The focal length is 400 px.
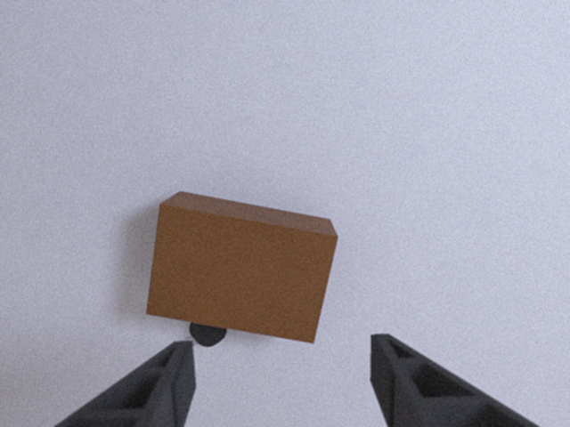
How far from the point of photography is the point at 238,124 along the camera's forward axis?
0.821ft

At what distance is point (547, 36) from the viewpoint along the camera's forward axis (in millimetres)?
238

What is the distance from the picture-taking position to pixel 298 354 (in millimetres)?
284

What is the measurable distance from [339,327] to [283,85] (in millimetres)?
165

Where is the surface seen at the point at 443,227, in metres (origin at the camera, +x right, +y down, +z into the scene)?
(0.103, 0.009, 0.264)

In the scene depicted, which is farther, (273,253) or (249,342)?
(249,342)

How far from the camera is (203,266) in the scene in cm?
22.4

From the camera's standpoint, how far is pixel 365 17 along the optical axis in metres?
0.237

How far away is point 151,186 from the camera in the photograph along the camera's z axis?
259 mm

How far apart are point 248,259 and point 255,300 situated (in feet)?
0.080

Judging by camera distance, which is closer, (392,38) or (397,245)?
(392,38)

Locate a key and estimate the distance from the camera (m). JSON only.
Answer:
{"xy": [206, 334], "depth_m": 0.277}

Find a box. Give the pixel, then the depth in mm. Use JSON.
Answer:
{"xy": [240, 266], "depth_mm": 224}

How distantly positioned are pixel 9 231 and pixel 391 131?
25.6 centimetres

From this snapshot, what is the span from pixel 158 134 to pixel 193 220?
69 mm

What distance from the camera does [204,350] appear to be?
28.4 cm

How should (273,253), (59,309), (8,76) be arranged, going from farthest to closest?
(59,309) → (8,76) → (273,253)

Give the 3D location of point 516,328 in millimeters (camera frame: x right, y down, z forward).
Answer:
(160, 80, 280)

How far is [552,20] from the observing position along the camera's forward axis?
0.237 m
